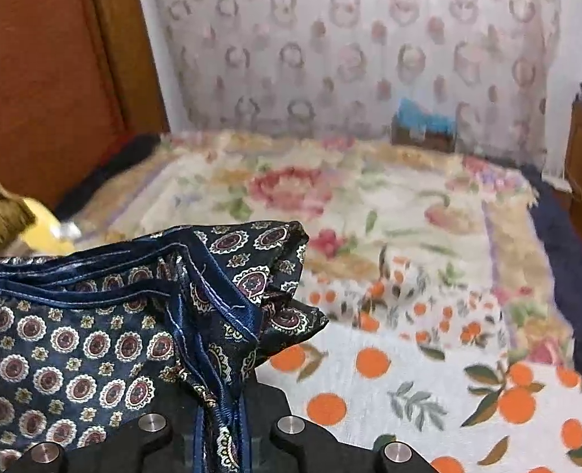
What's the distance from my viewpoint to the point at <87, 95>? (in millimetres) Roughly is fine.

960 mm

How much distance separates the camera from the point at <1, 175>? (in millimetres) Roughly is fine.

699 mm

Estimate how far from the lens the point at <461, 133> is. (in millimetres) Roughly is fine.

1630 mm

The point at <131, 22> vs the point at <316, 248>: is the first one farther from the camera?

Yes

